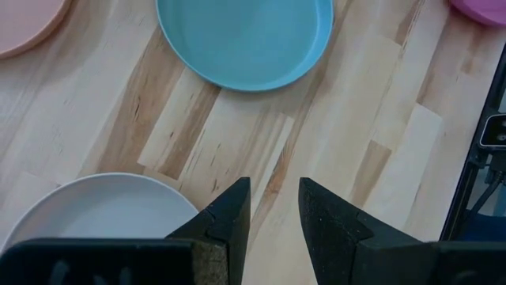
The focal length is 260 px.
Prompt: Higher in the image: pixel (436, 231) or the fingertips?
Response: the fingertips

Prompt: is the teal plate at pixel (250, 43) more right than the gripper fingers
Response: no

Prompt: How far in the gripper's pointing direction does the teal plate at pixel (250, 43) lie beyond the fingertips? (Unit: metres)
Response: 0.208 m

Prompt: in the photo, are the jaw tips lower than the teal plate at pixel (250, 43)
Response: yes

